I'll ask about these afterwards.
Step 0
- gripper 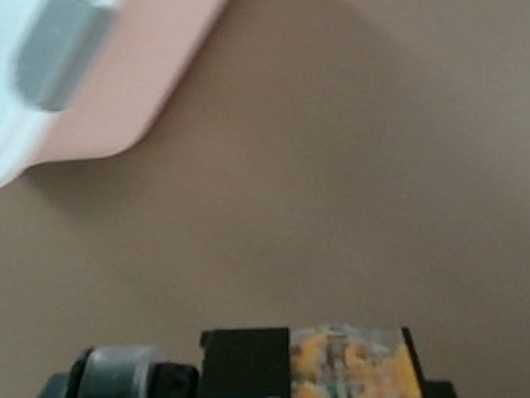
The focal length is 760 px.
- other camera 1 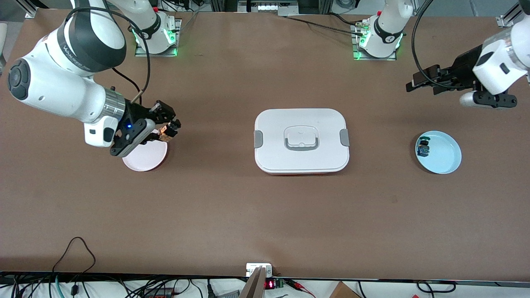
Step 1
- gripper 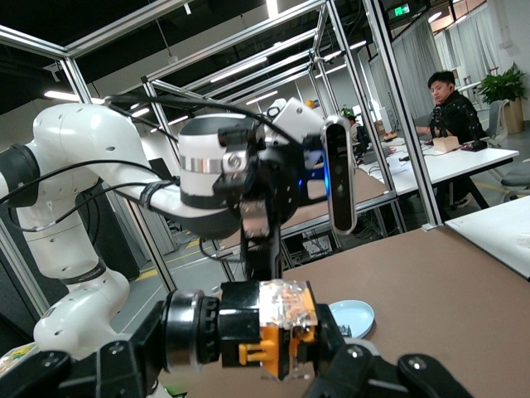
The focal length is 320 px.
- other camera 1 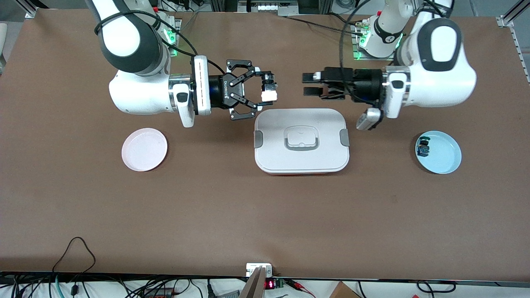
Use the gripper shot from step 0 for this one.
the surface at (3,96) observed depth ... 41.1 cm
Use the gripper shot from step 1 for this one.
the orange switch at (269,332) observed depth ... 12.7 cm
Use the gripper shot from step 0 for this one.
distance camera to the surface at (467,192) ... 45.3 cm
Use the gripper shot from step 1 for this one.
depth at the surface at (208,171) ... 34.0 cm
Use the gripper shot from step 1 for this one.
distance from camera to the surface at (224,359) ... 13.0 cm
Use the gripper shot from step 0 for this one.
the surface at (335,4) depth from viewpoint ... 48.8 cm
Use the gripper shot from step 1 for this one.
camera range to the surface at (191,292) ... 14.4 cm
